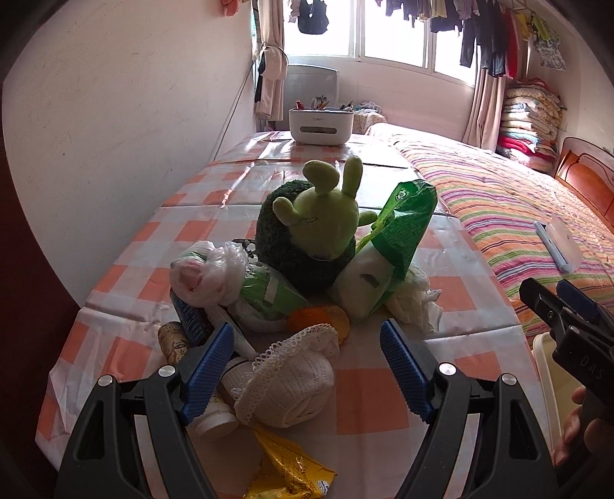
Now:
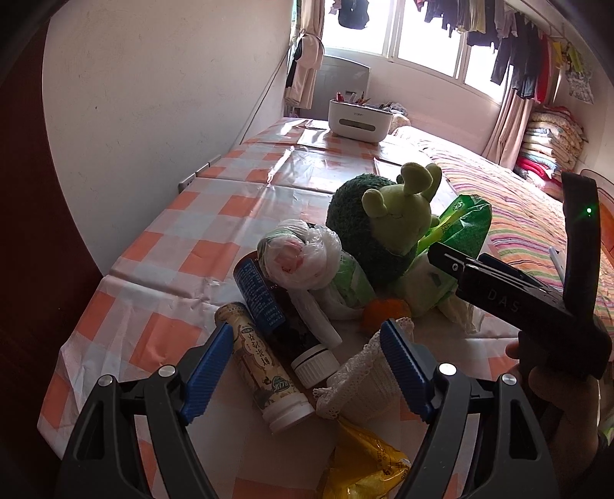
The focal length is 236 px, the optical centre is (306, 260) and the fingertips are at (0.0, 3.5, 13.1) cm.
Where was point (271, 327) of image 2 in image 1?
[196, 342]
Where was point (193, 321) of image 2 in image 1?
[146, 341]
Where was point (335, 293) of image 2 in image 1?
[246, 307]
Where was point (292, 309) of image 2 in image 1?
[211, 324]
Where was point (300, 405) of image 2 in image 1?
[218, 413]
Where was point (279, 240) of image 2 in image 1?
[179, 263]
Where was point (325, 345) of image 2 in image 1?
[244, 357]
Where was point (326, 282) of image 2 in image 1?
[233, 297]
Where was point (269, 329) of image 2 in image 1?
[195, 344]
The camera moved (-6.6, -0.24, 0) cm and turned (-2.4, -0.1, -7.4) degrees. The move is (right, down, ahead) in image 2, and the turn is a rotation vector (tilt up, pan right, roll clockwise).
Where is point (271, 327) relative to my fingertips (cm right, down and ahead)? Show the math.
In image 1: (196, 342)
Lens distortion: too large to triangulate
Depth ≈ 15.8 cm
Right of the camera ≈ -2.5 cm
Down from the camera ≈ 4.6 cm
Offset = (right, down, depth) − fingertips = (-2.5, 4.6, 15.8) − (0.0, 3.5, 13.1) = (-2.5, 1.1, 2.7) cm
Would closing now pinch that exact spot? no
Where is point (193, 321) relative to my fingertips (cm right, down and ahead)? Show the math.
In image 1: (146, 341)
Lens distortion: too large to triangulate
Depth ≈ 18.7 cm
Right of the camera ≈ -10.0 cm
Down from the camera ≈ 5.3 cm
Offset = (right, down, depth) − fingertips = (-10.0, 5.3, 18.7) − (0.0, 3.5, 13.1) = (-10.0, 1.8, 5.6) cm
Would closing now pinch that exact spot? no
